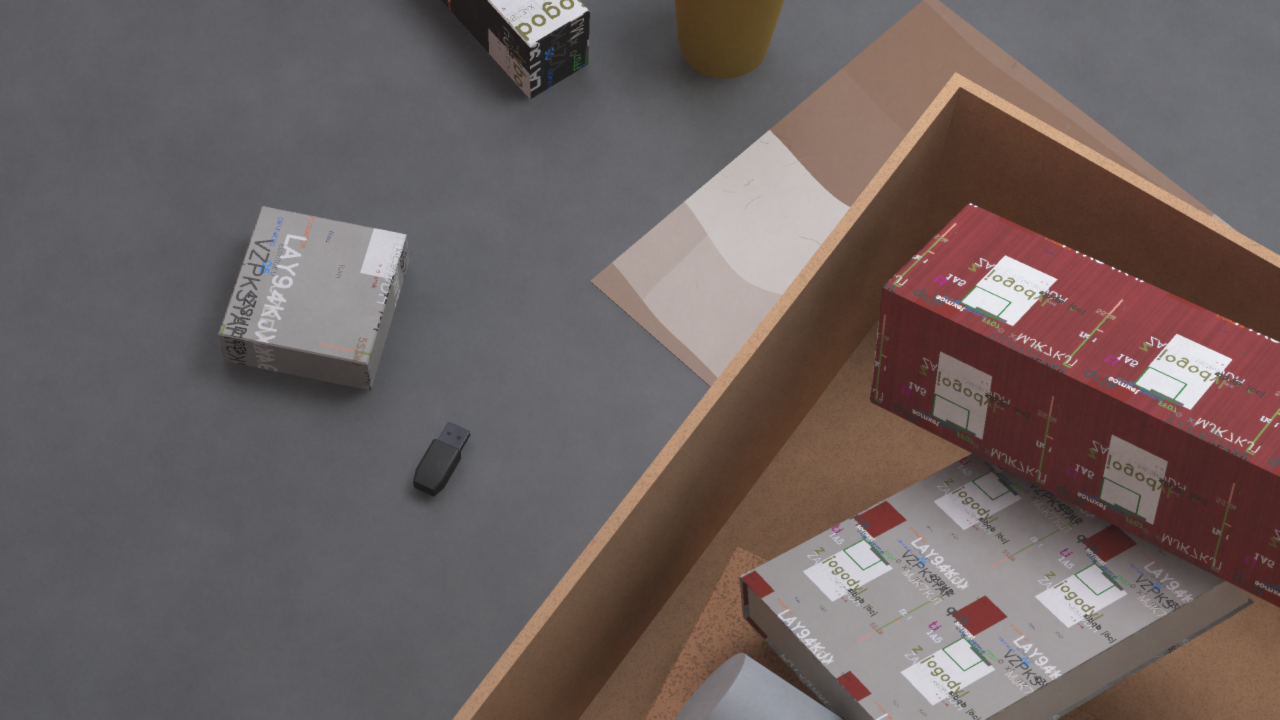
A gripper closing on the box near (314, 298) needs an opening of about 7.8 cm.
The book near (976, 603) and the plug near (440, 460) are 28.9 cm apart.
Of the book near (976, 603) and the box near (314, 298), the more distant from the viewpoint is the box.
